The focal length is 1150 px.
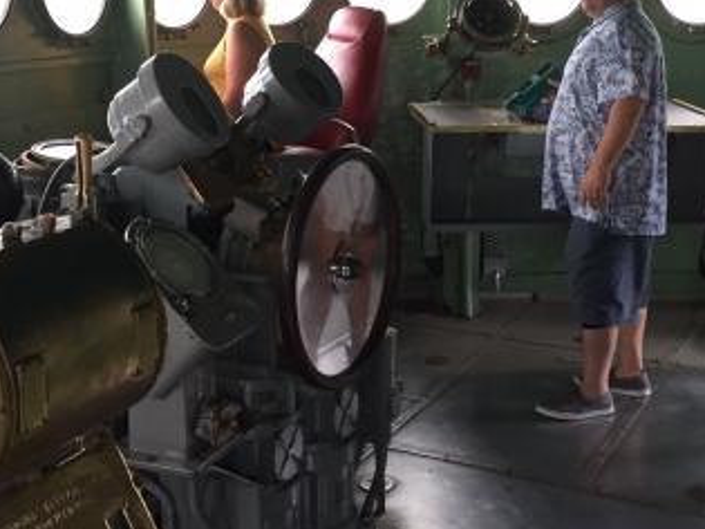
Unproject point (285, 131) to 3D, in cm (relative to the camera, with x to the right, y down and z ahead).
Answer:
(-14, -27, 233)

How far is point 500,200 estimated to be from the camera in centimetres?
494

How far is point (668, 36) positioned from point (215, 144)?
3.84 metres

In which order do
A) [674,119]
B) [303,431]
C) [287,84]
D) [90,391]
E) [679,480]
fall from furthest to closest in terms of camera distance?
[674,119] → [679,480] → [303,431] → [287,84] → [90,391]

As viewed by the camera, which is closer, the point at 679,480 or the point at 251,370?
the point at 251,370

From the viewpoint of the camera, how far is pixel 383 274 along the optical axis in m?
2.61

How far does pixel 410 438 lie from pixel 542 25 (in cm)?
235

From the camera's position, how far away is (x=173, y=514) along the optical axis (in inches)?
99.6

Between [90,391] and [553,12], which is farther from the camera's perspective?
[553,12]

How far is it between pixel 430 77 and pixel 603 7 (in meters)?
1.93

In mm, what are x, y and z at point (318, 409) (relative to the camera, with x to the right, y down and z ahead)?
(-82, 349, 2828)

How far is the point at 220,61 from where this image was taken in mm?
3567

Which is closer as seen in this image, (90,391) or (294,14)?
(90,391)

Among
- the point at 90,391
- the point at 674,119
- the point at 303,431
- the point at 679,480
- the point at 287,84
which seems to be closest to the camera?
the point at 90,391

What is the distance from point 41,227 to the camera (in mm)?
1663

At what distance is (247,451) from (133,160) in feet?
2.46

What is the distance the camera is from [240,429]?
244cm

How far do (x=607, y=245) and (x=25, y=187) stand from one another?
2093mm

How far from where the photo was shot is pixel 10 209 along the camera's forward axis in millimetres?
2039

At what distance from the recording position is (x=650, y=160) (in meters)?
3.74

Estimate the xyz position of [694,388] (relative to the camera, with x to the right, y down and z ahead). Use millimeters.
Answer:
(1306, 471, 4439)

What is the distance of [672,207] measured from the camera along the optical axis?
4.92 meters

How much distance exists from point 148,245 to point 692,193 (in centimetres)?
340
